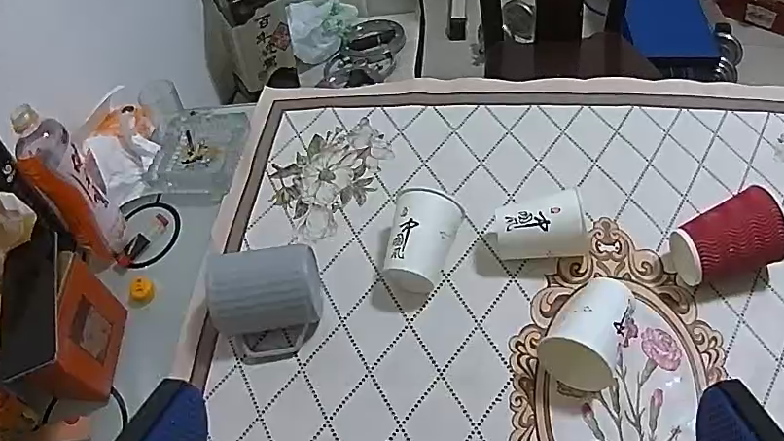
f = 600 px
Q1. The white cup near (586, 335) would fall on which page of a book spread, left or right, if the image is printed as-is?
A1. Right.

Q2. Which way does the grey mug travel if it's shoved outward, away from the photo's middle, right or left?
A2. Left.

Q3. If the red cup near (731, 233) gets towed away from the middle of the image, which side goes first, right or left?
A3. Right.

Q4. To get the grey mug out of the picture by the longest sideways route, do I slide it left or right?
A4. Right.

Q5. Suppose you tipped the photo onto its side so its top edge faced right. Which of the oval flower medallion or the white cup near (586, 335) would sit nearer the right edge?
A5. The white cup.

Q6. If you counted objects on each side of the photo's vertical midline, which side's count, right or left, would leave out the white cup near (586, 335)?
A6. Left.

